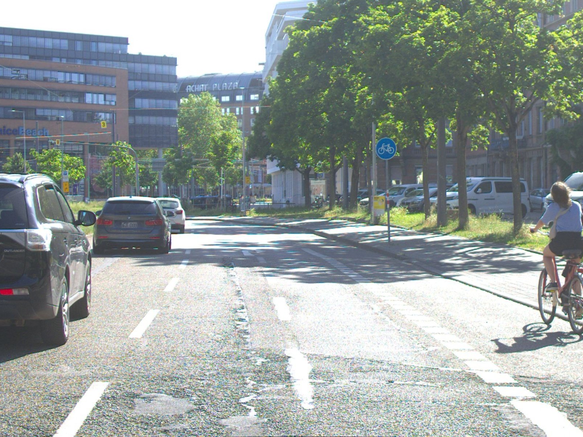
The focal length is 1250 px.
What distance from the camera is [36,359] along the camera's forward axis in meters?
11.4

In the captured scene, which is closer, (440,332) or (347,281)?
(440,332)

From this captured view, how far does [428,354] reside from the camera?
39.3 ft

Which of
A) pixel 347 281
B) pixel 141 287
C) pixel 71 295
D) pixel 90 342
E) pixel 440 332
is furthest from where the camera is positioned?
pixel 347 281

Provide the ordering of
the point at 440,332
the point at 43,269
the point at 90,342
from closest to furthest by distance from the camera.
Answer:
the point at 43,269
the point at 90,342
the point at 440,332

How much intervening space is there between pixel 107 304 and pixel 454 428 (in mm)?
9013

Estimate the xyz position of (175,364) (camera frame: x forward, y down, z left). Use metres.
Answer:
(11.06, 1.29, 1.03)

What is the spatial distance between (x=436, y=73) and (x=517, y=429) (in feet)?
90.0

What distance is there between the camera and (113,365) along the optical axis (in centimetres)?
1108

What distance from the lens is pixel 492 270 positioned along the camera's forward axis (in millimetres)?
24031

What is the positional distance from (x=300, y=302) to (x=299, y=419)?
8560 mm

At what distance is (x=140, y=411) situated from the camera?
29.2 feet

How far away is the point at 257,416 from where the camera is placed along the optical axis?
8.76m

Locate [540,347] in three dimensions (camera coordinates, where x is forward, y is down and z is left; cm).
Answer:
(1262, 130, -252)

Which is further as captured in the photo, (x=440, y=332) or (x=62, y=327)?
(x=440, y=332)

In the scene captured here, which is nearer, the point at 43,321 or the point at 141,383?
the point at 141,383

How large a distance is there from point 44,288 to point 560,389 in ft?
14.8

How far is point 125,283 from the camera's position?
20355mm

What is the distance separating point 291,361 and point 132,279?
404 inches

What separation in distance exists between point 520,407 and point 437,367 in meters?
2.04

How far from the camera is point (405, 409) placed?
9.08 meters

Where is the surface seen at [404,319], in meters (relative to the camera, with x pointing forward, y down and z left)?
(15.18, 1.22, -1.37)

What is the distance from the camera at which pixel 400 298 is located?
17953 millimetres
